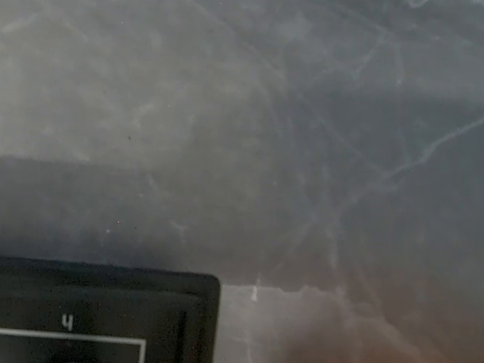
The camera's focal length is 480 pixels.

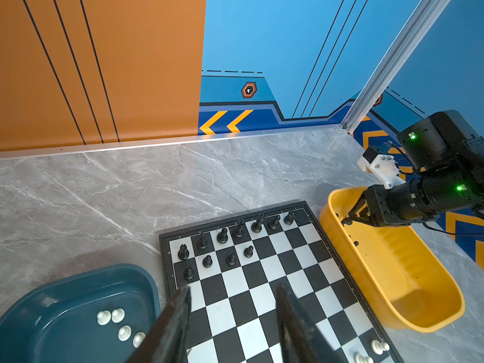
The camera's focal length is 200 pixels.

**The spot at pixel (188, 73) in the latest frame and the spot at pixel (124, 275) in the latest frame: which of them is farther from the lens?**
The spot at pixel (188, 73) in the latest frame.

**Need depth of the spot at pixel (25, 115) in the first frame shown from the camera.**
11.2 centimetres.

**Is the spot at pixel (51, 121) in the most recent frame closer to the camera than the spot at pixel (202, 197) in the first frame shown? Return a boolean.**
False

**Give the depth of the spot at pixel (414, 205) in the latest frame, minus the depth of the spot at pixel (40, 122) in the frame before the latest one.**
21.6 centimetres.

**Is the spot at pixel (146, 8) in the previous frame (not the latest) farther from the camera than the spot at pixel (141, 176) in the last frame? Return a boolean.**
False

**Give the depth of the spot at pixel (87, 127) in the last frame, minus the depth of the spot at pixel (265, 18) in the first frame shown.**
31.7 centimetres.

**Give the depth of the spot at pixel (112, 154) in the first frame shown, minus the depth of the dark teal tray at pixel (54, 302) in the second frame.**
-12.9 centimetres.

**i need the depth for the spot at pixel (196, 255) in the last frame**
34.0 centimetres.

